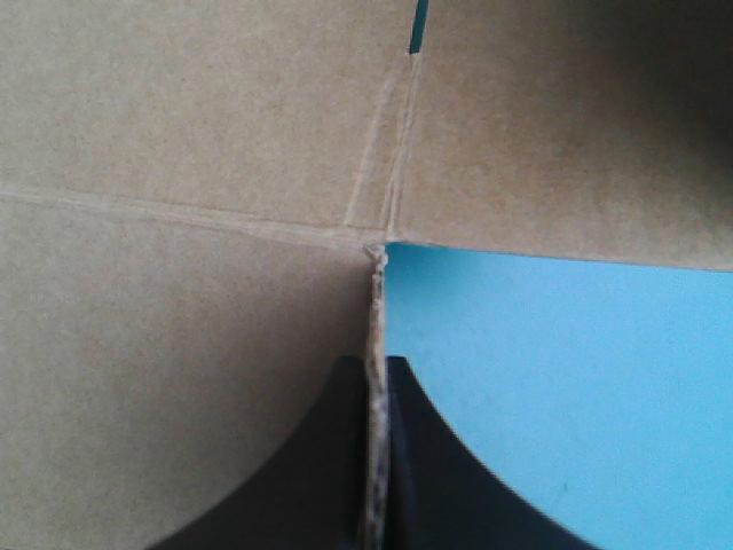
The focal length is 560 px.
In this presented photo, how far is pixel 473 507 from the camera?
0.068 metres

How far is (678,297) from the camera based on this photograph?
277 millimetres

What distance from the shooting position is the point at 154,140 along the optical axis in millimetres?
220

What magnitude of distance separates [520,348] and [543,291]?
0.095ft

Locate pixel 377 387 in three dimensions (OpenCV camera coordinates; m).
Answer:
(0.002, 0.025, 0.102)

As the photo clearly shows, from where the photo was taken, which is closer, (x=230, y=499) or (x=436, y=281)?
(x=230, y=499)

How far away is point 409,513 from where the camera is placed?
69 millimetres

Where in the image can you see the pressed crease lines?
(386,171)

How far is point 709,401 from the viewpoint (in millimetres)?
275

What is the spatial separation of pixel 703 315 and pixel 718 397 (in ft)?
0.130

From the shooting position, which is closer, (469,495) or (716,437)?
(469,495)

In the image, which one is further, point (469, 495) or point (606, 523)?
point (606, 523)

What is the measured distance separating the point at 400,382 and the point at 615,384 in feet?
0.660

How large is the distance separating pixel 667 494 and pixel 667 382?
52mm

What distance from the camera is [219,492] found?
0.659 feet

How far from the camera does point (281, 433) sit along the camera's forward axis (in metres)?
0.201

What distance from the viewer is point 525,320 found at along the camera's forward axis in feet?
0.866

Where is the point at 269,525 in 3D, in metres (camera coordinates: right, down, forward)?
(-0.011, 0.031, 0.063)
